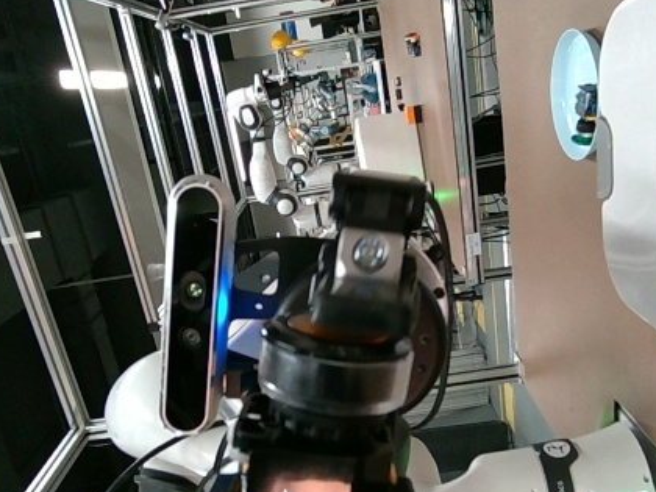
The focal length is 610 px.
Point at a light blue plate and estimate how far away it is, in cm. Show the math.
Location: (577, 53)
Endpoints: (570, 156), (577, 30)
Size in the image = sqrt((577 - 570)**2 + (156 - 30)**2) = 126 px
True size ~ 18.7 cm
Distance = focal length * true size / size in the image = 610 * 18.7 / 126 = 90.5 cm
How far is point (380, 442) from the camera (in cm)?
13.8
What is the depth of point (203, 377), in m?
0.23
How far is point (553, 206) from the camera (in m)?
1.13
